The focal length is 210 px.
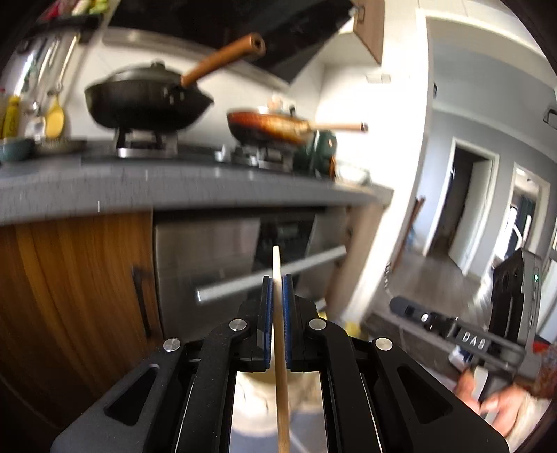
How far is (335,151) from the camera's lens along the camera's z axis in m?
1.109

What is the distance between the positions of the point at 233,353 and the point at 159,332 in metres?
0.362

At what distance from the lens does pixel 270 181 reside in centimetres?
35.2

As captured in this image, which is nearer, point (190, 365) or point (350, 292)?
point (190, 365)

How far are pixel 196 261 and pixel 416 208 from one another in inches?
83.47

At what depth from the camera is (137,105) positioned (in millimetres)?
293

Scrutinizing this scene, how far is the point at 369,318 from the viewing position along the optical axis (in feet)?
4.197

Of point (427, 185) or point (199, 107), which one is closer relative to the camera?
point (199, 107)

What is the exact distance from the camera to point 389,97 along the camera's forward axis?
86.8 centimetres

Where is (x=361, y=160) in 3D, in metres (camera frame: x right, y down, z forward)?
(0.445, -0.375, 1.050)

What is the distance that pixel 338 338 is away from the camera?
7.0cm

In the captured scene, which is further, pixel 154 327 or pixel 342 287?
pixel 342 287

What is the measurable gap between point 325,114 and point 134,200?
1251 mm

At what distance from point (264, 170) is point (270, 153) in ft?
0.851

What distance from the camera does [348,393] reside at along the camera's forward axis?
0.046 metres

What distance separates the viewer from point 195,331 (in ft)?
1.280

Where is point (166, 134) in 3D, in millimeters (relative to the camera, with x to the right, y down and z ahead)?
(-271, -233, 431)
